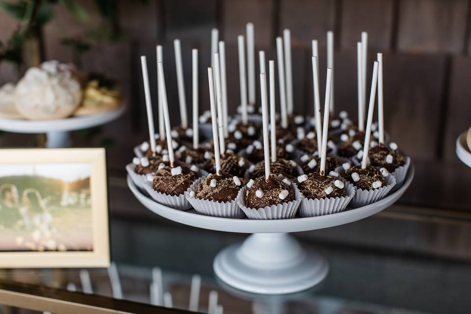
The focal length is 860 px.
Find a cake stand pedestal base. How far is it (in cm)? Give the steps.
Location: (270, 265)
Edge pixels: (214, 263), (327, 267)
Size in the image = sqrt((327 - 214)^2 + (267 - 263)^2) = 113 px
Physical size ≈ 10.6 cm
Distance from the camera = focal length * physical size / size in the image = 860 * 10.6 / 113 = 80.7 cm
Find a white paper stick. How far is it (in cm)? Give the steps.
Location: (265, 123)
Edge pixels: (263, 73), (268, 181)
Size in the image = sqrt((268 - 263)^2 + (181 - 73)^2) = 108 px
Physical size ≈ 8.7 cm
Distance from the camera = focal length * physical size / size in the image = 860 * 8.7 / 108 = 69.3 cm
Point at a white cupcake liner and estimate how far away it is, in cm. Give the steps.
Location: (273, 209)
Edge pixels: (240, 207), (299, 206)
Size in the image = sqrt((299 - 240)^2 + (207 - 206)^2) = 59 px
Physical size ≈ 4.8 cm
Distance from the camera = focal length * physical size / size in the image = 860 * 4.8 / 59 = 70.0 cm
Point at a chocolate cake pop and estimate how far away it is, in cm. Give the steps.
Location: (219, 188)
Edge pixels: (196, 191), (243, 184)
Size in the image = sqrt((243 - 196)^2 + (191 - 184)^2) = 48 px
Physical size ≈ 4.0 cm
Distance from the camera = focal length * physical size / size in the image = 860 * 4.0 / 48 = 71.7 cm
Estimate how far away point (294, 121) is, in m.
0.902
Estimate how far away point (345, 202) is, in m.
0.721
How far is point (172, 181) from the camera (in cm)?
74.2
